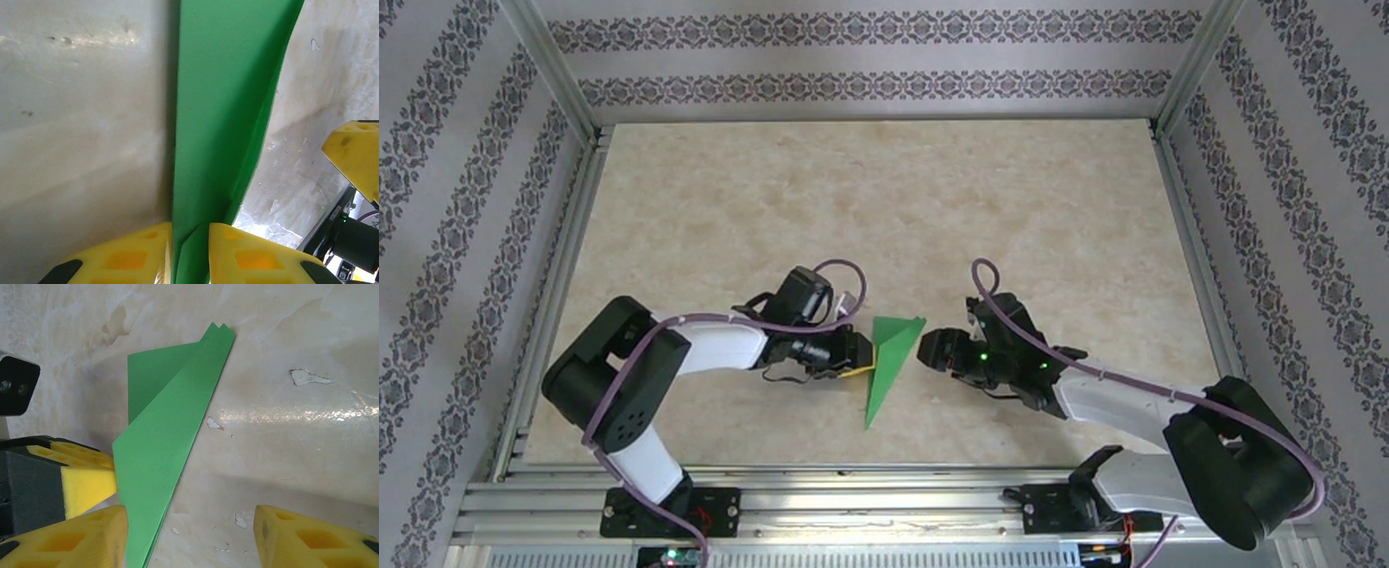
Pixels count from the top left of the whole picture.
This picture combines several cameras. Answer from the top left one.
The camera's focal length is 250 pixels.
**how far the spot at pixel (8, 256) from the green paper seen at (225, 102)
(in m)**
0.087m

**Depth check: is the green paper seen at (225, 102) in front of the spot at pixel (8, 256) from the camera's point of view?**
nope

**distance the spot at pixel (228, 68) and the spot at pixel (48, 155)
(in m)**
0.071m

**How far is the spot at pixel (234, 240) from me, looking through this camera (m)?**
0.076m

